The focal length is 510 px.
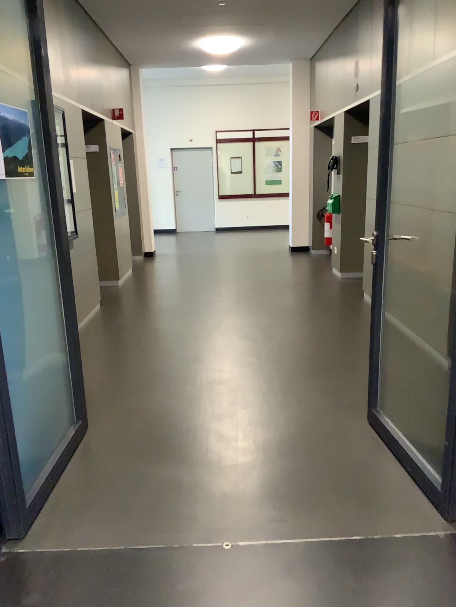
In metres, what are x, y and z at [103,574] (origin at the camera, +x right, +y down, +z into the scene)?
(-0.45, 0.99, 1.86)

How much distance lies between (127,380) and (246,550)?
1877 mm

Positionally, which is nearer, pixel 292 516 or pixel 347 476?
pixel 292 516

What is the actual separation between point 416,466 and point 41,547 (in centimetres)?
162

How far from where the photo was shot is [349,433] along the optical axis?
2.79 meters

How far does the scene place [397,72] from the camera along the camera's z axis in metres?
3.76

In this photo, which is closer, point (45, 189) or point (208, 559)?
point (208, 559)

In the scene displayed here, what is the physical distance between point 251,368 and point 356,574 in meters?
2.02

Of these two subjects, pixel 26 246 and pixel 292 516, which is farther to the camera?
pixel 26 246

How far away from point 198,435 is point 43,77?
198cm

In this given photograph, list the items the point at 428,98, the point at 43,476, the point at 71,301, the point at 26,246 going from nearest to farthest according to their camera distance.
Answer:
the point at 43,476
the point at 71,301
the point at 26,246
the point at 428,98

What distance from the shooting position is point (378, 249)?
8.65 ft

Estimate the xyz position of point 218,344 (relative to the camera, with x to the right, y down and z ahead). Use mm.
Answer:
(-84, 348, 4290)

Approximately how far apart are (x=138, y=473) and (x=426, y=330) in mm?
2640

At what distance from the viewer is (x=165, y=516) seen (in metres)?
2.16

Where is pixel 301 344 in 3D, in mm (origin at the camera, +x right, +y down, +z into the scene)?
(612, 343, 4227)

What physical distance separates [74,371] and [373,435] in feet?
5.45

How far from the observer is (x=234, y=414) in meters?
3.06

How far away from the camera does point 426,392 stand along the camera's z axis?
10.8ft

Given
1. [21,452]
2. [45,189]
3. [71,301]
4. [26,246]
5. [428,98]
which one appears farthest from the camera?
[428,98]

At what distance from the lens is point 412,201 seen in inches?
159

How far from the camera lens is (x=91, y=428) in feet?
9.64

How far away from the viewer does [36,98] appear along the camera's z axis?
7.88ft
